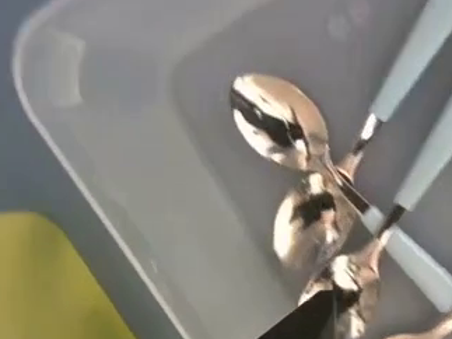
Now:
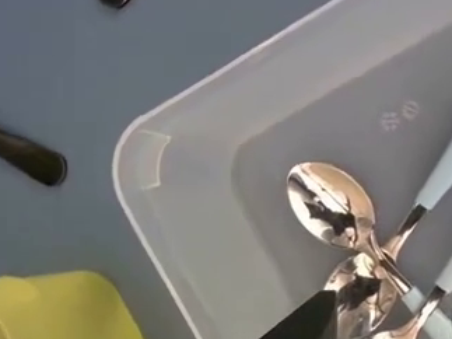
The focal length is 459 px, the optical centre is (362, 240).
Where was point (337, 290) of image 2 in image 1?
[290, 210]
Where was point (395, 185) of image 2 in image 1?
[347, 95]
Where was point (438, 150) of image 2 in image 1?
[391, 55]
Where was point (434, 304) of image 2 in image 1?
[395, 225]
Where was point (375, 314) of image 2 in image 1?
[332, 236]
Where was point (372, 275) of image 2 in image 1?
[327, 193]
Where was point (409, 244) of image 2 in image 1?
[365, 160]
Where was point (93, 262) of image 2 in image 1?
[30, 200]
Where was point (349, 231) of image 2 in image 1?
[300, 150]
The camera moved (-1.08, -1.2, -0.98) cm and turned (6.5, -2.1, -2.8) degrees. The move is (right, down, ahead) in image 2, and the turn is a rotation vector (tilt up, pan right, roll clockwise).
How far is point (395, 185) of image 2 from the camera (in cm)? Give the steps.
Same point in image 1: (347, 95)
Lens distortion: small
Without the rotation = (347, 95) rotated by (-6.5, 2.1, 2.8) degrees = (370, 150)
Shift in y = 150 - 185 = -35 px
Pixels from centre = 150 - 240 = -90 px
Depth = (focal length · move down - pixels from centre · move ahead) / shift = (459 · (-1.2) - (-90) · (-0.98)) / (-35) = (-550.8 - 88.2) / (-35) = -639 / (-35) = 18.3 cm
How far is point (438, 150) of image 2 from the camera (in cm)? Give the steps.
Same point in image 1: (391, 55)
Lens distortion: small
Without the rotation = (391, 55) rotated by (-6.5, 2.1, 2.8) degrees = (414, 115)
Shift in y = 115 - 150 = -35 px
Pixels from centre = 115 - 240 = -125 px
Depth = (focal length · move down - pixels from centre · move ahead) / shift = (459 · (-1.2) - (-125) · (-0.98)) / (-35) = (-550.8 - 122.5) / (-35) = -673.3 / (-35) = 19.2 cm
